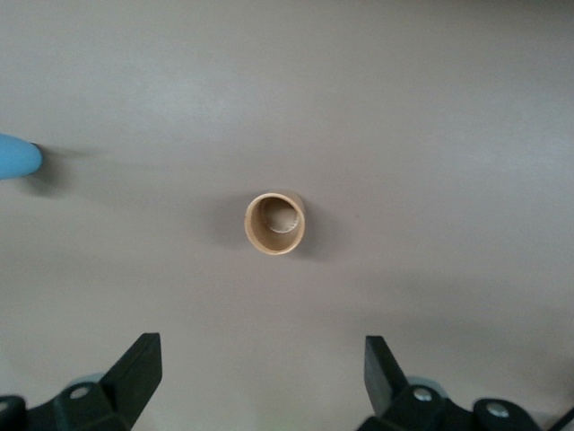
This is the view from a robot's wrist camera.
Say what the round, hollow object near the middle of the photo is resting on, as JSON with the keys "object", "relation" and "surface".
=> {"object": "round hollow object", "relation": "on", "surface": "plain greyish surface"}
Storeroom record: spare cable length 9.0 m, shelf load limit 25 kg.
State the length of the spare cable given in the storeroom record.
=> 9.0 m
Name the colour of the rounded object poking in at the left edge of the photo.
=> Light blue
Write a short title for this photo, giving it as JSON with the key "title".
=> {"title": "Gripper Above a Nearly Empty Surface"}
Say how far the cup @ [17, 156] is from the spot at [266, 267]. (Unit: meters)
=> 0.427m
